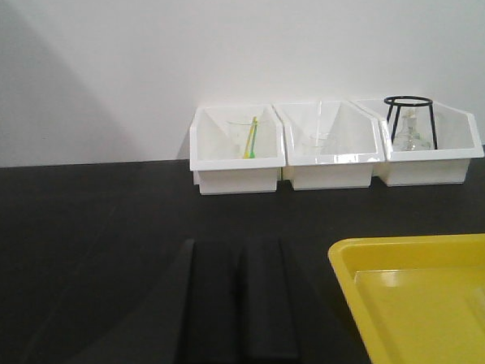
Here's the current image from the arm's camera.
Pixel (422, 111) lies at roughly 73 centimetres from the camera.
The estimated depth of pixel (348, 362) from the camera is 7 centimetres.
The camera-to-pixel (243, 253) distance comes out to 10 centimetres.
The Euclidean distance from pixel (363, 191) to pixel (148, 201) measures 36 centimetres.
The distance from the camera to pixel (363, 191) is 68 centimetres.
